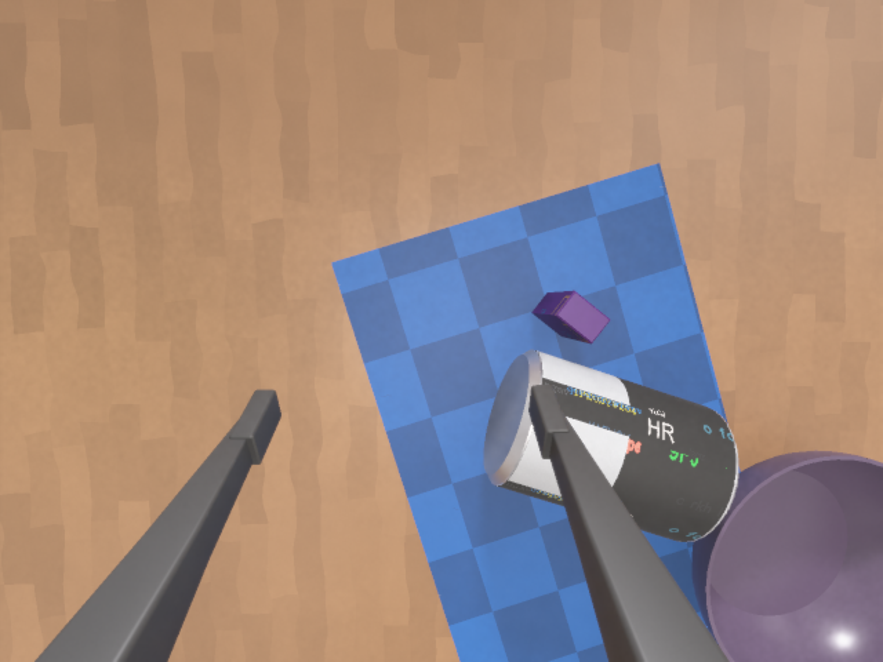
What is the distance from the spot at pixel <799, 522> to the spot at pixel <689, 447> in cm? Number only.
14.5
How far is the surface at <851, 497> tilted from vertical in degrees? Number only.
43
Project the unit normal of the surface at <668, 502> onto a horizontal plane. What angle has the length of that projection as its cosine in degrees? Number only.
73
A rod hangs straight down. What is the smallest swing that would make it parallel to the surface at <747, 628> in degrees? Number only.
42
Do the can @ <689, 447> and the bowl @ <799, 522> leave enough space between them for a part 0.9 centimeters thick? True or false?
True.
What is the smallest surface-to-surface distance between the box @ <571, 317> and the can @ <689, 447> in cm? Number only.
1.2
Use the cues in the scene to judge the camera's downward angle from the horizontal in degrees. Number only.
85
